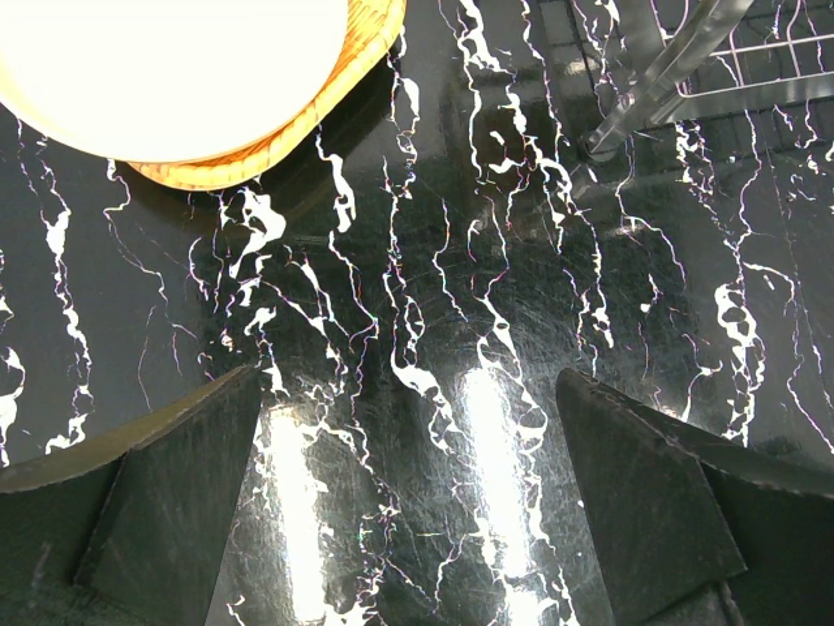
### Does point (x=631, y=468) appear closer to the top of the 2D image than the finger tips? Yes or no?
No.

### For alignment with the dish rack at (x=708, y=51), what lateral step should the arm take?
That's 13.3 centimeters right.

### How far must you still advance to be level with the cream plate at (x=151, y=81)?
Something like 20.2 centimeters.

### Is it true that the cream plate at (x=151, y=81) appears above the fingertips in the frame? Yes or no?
Yes.

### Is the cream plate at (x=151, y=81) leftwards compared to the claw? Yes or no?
yes

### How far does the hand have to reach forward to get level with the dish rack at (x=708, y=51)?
16.1 centimeters more.

